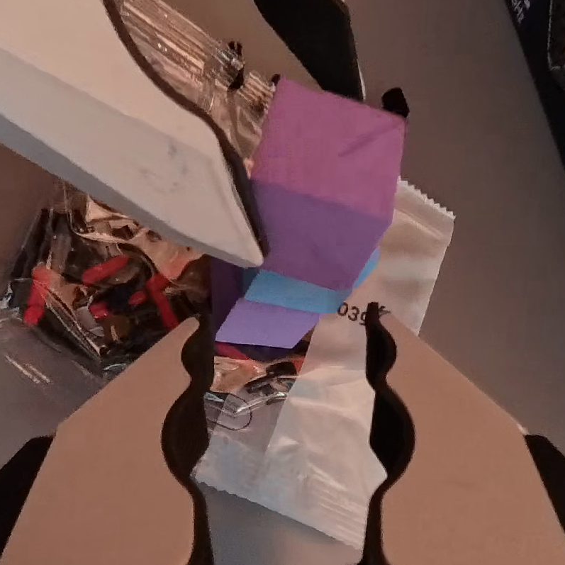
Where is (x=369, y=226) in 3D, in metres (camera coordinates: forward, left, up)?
(0.101, -0.015, 0.009)

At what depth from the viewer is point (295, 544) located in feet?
0.518

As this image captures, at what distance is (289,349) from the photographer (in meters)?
0.172

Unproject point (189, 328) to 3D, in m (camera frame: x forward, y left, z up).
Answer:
(0.120, 0.019, -0.011)

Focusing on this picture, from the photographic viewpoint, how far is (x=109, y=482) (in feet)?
0.263

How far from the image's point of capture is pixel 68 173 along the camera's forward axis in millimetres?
87

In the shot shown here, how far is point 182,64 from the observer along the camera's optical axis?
20.3cm

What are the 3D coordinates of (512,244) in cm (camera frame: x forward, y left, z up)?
(22.3, -8.9, 1.3)

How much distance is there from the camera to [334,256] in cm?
11.0

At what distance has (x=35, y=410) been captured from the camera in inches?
5.99

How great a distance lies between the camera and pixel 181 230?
9.6 cm

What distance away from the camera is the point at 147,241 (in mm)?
173
